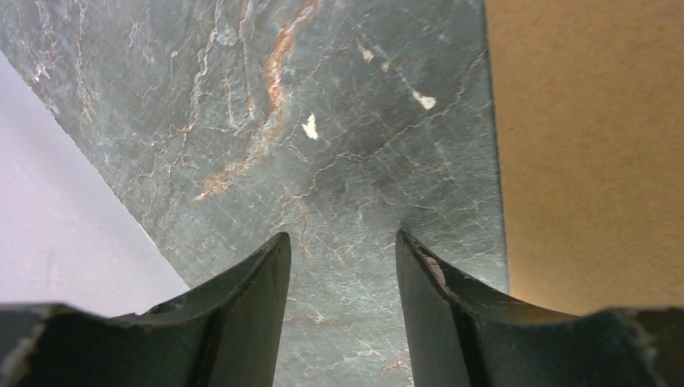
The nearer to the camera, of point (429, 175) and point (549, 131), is point (549, 131).
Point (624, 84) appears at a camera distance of 8.8 cm.
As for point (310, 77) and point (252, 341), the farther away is point (310, 77).
